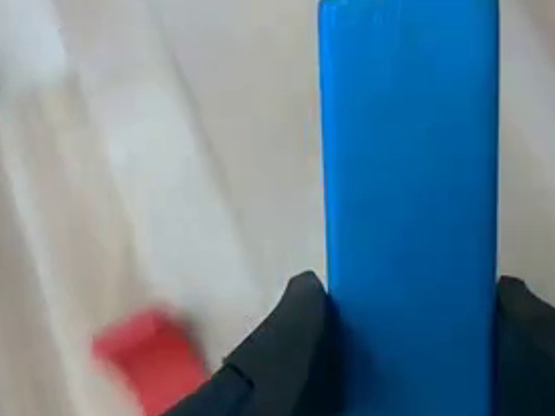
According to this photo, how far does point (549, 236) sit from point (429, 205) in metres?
0.198

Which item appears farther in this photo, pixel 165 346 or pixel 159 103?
pixel 159 103

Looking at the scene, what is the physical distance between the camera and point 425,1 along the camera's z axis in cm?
8.6

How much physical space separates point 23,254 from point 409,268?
9.76 inches

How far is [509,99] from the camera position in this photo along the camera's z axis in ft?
0.936

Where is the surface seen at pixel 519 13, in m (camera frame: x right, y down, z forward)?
(0.116, -0.093, 0.298)

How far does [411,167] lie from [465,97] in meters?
0.012

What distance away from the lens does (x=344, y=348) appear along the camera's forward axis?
94 millimetres

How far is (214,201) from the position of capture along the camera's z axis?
0.964 feet

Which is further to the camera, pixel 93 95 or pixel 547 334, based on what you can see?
pixel 93 95

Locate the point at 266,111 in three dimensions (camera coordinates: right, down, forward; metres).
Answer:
(-0.004, -0.045, 0.304)

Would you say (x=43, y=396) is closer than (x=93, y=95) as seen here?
Yes

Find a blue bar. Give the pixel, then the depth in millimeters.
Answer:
[409,177], 89 millimeters

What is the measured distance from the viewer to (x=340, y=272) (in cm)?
9.3

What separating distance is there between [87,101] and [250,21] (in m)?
0.087

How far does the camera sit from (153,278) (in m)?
0.287

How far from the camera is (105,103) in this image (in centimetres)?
32.0

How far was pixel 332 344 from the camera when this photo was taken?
9.3 centimetres
